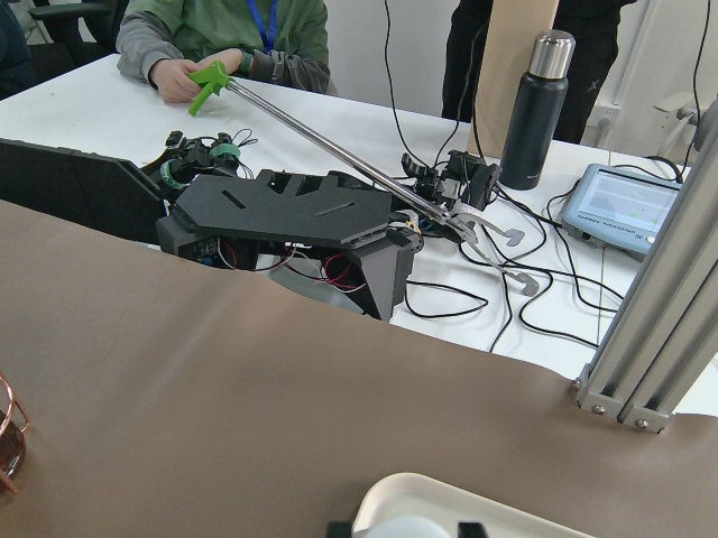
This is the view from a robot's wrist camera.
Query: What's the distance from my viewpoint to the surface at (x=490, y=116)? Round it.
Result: 36 in.
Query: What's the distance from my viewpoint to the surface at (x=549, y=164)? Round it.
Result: 37 in.
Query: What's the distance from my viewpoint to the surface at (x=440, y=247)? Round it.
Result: 30 in.
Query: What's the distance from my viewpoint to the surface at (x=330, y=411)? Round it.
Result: 16 in.
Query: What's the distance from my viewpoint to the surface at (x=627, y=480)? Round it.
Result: 15 in.
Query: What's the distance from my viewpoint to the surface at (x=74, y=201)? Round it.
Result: 26 in.
